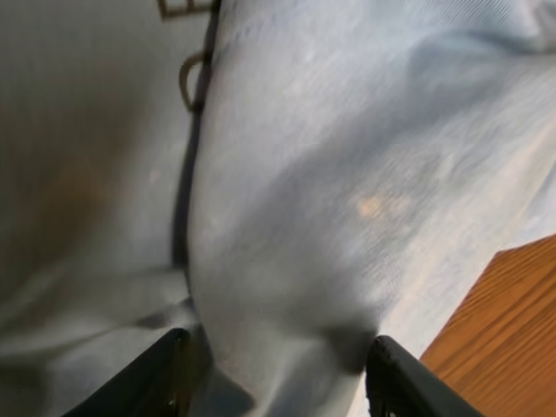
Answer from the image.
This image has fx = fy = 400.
lens-to-pixel <378, 169> distance: 99 millimeters
lens-to-pixel <129, 63> distance: 82 millimeters
lens-to-pixel <159, 47> distance: 83 millimeters
lens-to-pixel <418, 298> distance: 114 millimeters
lens-to-pixel <535, 378> distance: 226 millimeters
lens-to-pixel <164, 94> distance: 87 millimeters
pixel <251, 68> depth value: 86 millimeters
